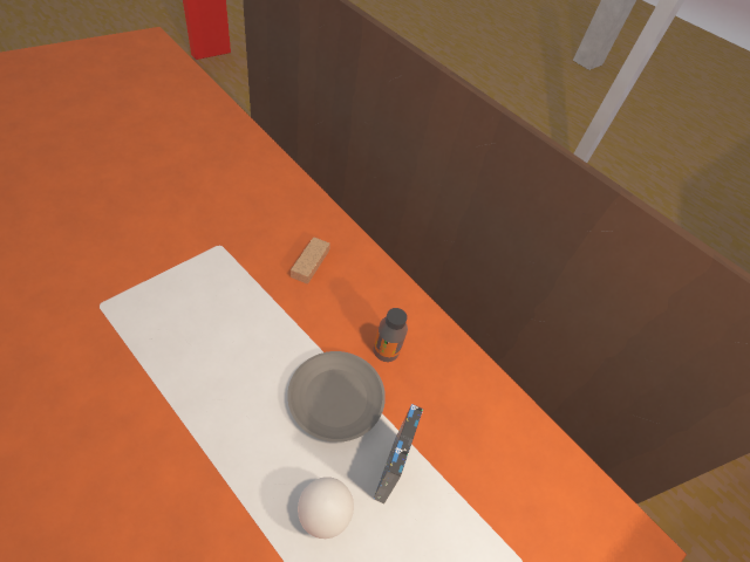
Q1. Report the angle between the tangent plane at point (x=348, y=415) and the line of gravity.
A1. 90°

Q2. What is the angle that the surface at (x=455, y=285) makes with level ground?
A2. 90°

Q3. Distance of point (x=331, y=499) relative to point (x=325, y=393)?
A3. 171 mm

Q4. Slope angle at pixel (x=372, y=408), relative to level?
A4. 25°

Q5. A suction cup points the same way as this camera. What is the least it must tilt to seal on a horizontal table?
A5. 40°

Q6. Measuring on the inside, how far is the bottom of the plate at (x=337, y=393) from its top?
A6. 11 mm

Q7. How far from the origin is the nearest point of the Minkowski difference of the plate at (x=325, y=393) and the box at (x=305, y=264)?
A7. 145 mm

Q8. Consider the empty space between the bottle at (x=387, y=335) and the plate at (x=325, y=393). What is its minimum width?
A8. 24 mm

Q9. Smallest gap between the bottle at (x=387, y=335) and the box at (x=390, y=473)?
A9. 121 mm

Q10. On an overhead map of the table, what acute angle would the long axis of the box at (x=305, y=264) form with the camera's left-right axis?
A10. 69°

